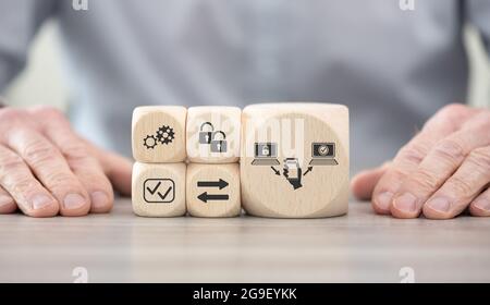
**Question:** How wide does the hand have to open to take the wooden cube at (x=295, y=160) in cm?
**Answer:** 6.2 centimetres

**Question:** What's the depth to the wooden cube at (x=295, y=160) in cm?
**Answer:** 49.9 centimetres

